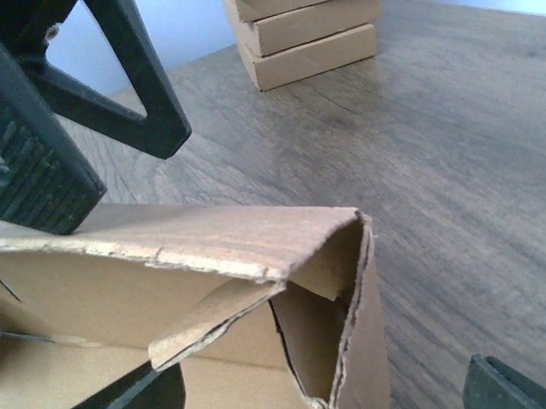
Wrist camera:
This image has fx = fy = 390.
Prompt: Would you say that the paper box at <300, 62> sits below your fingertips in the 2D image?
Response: no

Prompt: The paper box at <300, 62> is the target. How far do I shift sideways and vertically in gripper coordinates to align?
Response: left by 2.4 centimetres, up by 6.8 centimetres

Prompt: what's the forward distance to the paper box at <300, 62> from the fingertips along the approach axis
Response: 37.3 centimetres

